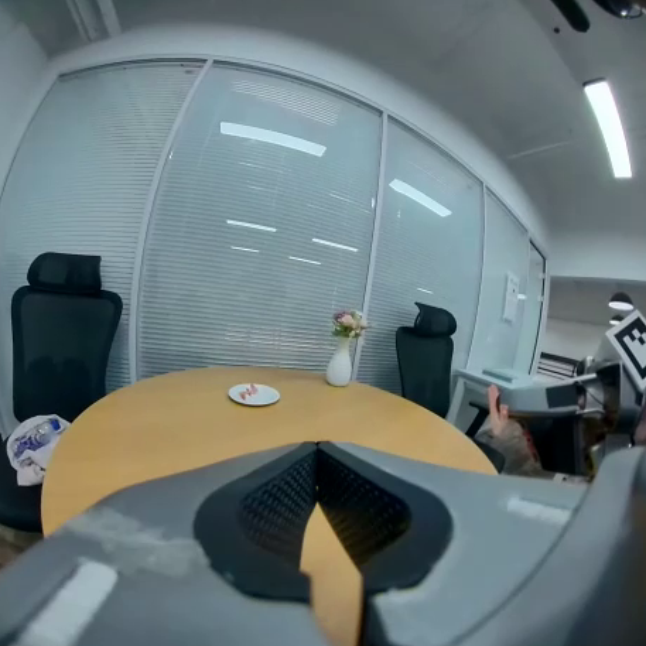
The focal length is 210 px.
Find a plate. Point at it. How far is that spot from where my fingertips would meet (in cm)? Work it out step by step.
Where the fingertips would meet: at (321, 428), depth: about 11.0 cm
Plate: at (253, 396), depth: about 60.2 cm
Ahead = object depth - fingertip depth = 60.2 - 11.0 = 49.2 cm
Right of the fingertips: about -16.4 cm
Down from the fingertips: about 14.1 cm
Distance = sqrt(ahead^2 + right^2 + down^2) = sqrt(49.2^2 + (-16.4)^2 + 14.1^2) = 53.7 cm
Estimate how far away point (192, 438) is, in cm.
37.3
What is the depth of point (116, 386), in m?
0.762
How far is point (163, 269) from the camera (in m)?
0.795
